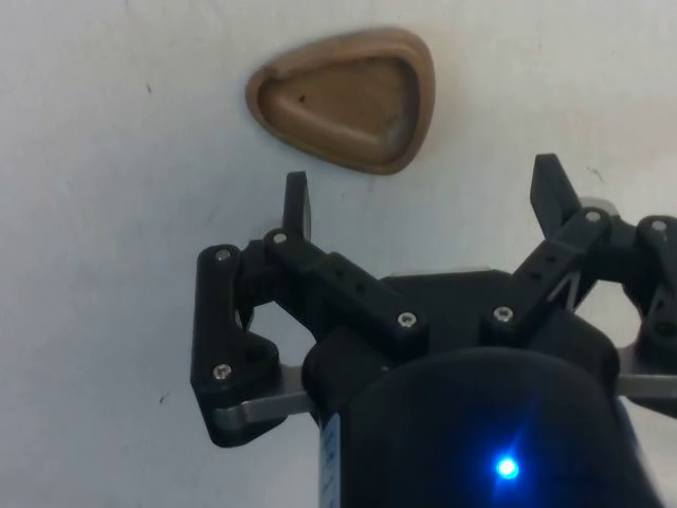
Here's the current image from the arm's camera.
Tell me the distance from the viewpoint to the surface at (x=176, y=205).
15.4 inches.

Which of the surface at (x=264, y=210) or the surface at (x=262, y=470) is the shorter distance from the camera?
The surface at (x=264, y=210).

How far is the surface at (x=264, y=210) to the surface at (x=344, y=238)?
2.1 inches.

Which of these two is further from the camera: the surface at (x=87, y=361), the surface at (x=627, y=216)?
The surface at (x=87, y=361).

Which has more distance from the camera: the surface at (x=344, y=238) or the surface at (x=83, y=375)?
The surface at (x=83, y=375).

